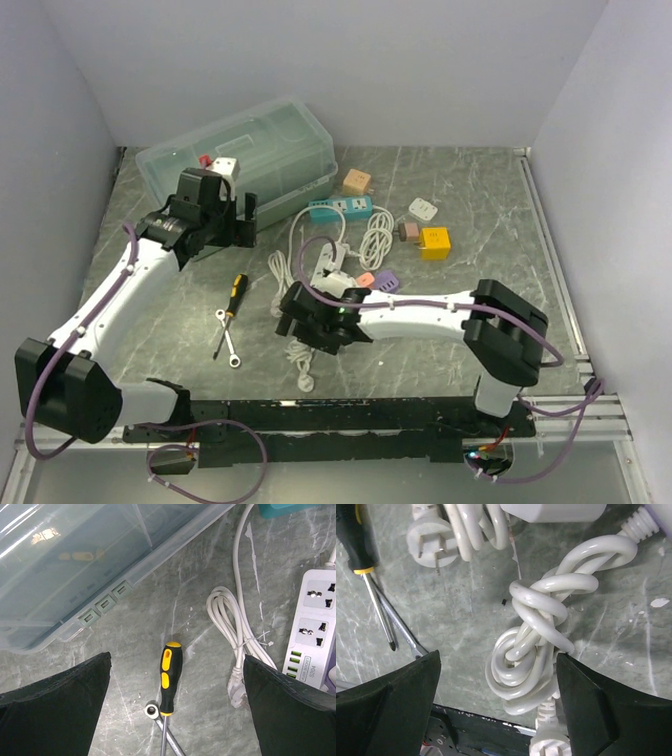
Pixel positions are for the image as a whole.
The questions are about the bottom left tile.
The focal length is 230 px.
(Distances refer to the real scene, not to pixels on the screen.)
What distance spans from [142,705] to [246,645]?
0.174m

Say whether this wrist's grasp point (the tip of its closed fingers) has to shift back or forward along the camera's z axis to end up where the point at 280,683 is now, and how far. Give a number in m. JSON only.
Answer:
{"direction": "back", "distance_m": 0.058}

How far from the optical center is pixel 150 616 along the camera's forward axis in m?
0.325

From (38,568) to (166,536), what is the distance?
10.8 centimetres

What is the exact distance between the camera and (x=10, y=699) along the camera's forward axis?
78 millimetres

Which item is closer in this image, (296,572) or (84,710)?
(84,710)

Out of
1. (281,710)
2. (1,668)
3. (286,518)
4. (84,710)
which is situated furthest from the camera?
(1,668)

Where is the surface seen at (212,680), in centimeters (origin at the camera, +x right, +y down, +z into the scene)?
(6.6, 7.5, 32.9)

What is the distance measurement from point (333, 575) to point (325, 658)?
103 mm

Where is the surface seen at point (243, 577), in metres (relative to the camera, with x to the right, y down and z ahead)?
(0.108, -0.075, 0.318)

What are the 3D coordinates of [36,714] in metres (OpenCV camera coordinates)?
(-0.044, 0.028, 0.079)

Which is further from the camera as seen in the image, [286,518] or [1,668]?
[1,668]

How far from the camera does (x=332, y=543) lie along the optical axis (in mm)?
312

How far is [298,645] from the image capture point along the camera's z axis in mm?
285

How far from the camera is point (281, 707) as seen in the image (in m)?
0.086

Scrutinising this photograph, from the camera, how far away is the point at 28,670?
335mm

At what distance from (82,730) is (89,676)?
2.6cm

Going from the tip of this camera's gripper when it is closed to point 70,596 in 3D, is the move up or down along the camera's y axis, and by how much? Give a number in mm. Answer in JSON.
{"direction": "up", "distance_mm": 45}

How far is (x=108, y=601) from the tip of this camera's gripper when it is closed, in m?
0.100

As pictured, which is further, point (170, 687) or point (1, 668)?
point (1, 668)

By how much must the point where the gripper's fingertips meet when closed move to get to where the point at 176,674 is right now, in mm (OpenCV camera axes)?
(7, 41, 156)

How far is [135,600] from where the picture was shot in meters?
0.324

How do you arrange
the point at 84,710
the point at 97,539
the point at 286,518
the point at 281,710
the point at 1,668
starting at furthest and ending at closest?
the point at 1,668 → the point at 286,518 → the point at 97,539 → the point at 84,710 → the point at 281,710

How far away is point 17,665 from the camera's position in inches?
13.17

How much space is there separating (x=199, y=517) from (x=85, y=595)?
122mm

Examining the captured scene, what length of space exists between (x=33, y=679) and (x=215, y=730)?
10.81 inches

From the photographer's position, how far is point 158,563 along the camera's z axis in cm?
21.2
